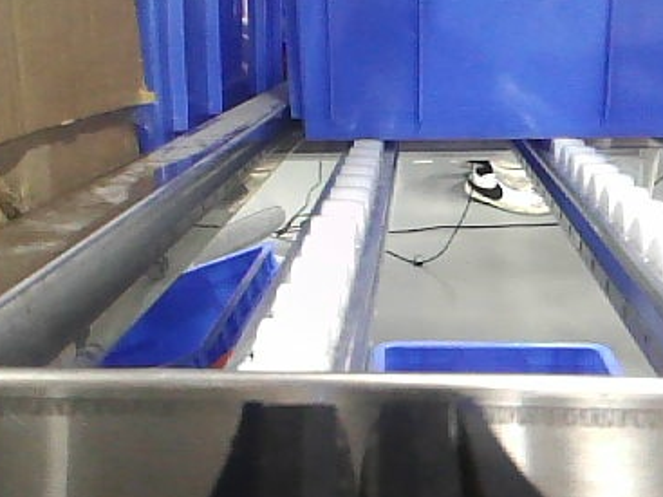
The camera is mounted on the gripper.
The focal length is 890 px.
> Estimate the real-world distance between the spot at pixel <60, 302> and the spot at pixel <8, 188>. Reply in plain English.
It comes to 8.6 cm.
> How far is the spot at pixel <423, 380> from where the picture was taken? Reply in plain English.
19.8 cm, roughly.
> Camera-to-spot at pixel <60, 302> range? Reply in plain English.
Around 33.6 cm.
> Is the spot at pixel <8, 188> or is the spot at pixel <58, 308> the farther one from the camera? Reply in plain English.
The spot at pixel <8, 188>, I'd say.
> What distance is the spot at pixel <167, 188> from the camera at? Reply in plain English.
About 42.3 cm from the camera.
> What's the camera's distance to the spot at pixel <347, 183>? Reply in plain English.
53.6 cm, roughly.
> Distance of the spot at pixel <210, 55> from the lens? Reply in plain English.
67.2 cm.
